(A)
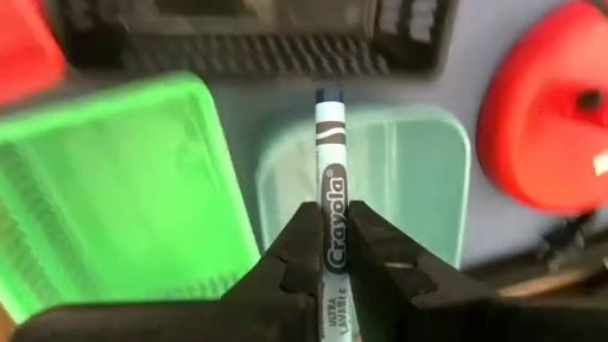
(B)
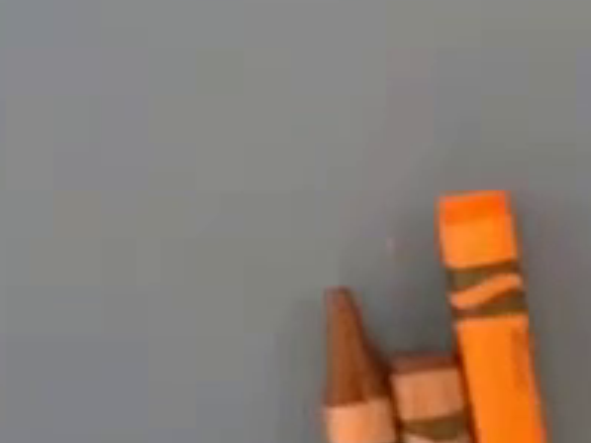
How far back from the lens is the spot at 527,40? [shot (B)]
roughly 0.117 m

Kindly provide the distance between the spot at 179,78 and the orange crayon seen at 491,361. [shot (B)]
roughly 0.049 m

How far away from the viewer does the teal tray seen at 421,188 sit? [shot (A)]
roughly 0.229 m

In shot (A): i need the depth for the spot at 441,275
roughly 0.067 m

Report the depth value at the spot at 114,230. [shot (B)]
roughly 0.121 m

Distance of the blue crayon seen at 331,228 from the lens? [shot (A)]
roughly 0.103 m

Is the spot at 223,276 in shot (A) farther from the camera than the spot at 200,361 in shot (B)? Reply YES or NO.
YES

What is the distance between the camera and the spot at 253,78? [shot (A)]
roughly 0.153 m

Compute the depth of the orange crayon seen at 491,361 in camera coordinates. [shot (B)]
roughly 0.107 m

